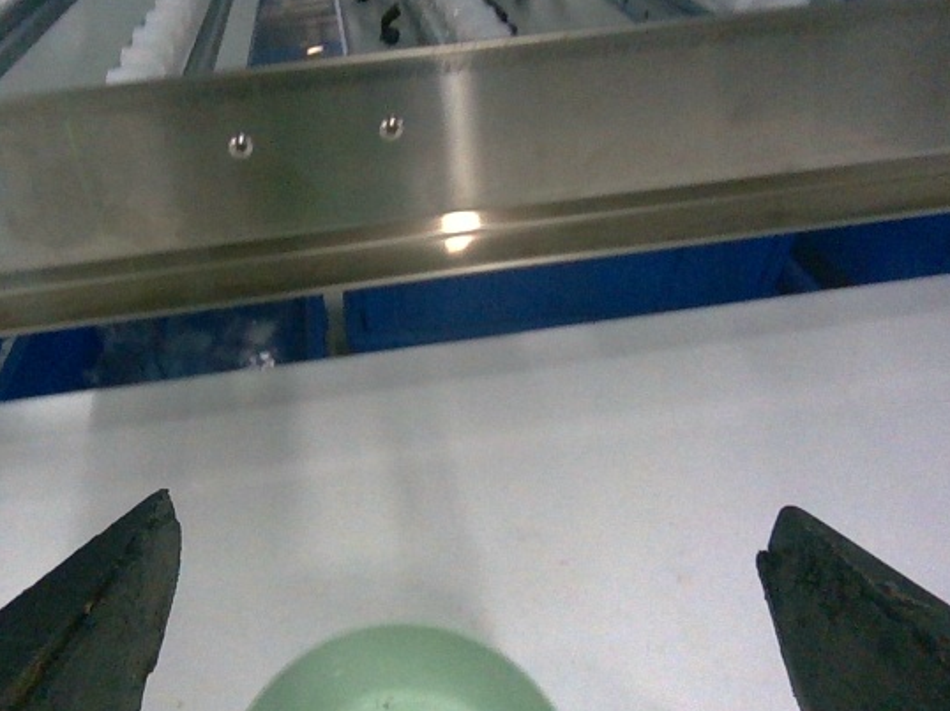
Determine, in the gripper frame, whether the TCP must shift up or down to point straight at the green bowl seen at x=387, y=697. Down
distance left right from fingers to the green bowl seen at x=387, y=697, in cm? 1.7 centimetres to the left
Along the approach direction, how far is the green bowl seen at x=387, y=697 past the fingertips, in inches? Roughly 3.8 inches
